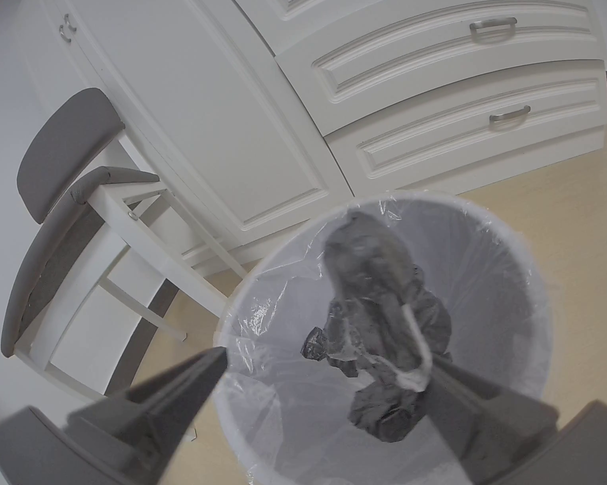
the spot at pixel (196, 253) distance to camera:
0.770 metres
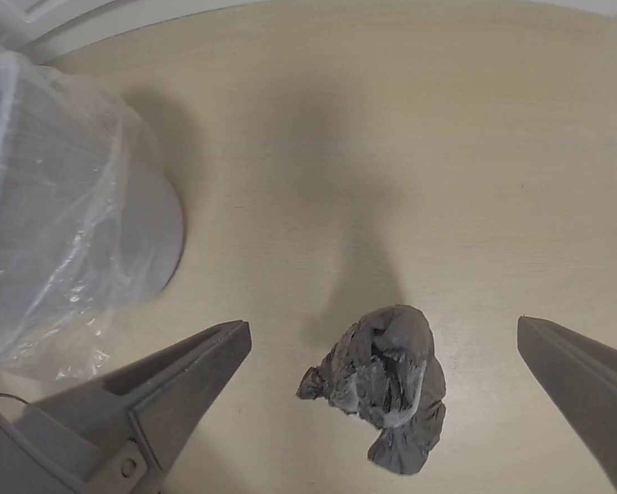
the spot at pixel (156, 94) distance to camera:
0.407 metres
